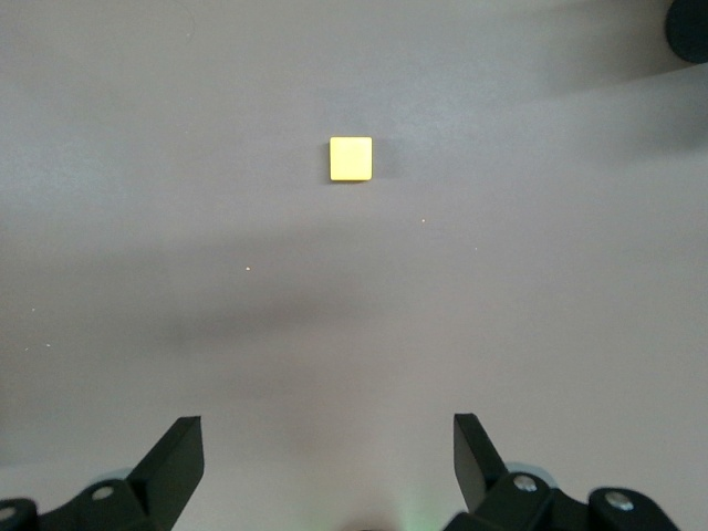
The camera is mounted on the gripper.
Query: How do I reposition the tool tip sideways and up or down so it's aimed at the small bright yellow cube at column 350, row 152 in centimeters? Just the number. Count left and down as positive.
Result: -1, -16
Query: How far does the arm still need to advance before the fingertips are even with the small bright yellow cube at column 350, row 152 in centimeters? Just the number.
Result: 37
